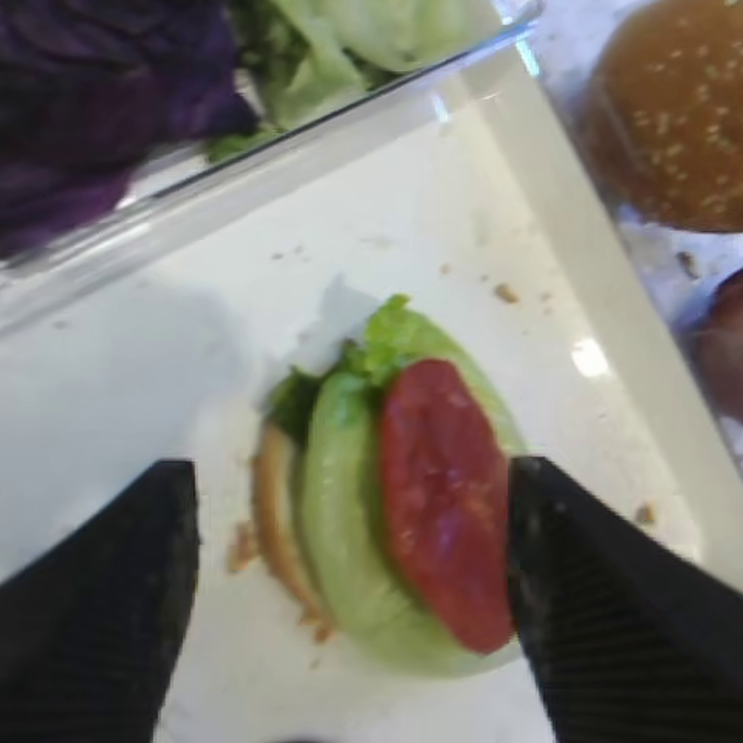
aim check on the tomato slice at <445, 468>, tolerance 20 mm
No.

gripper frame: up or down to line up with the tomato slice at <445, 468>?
Down.

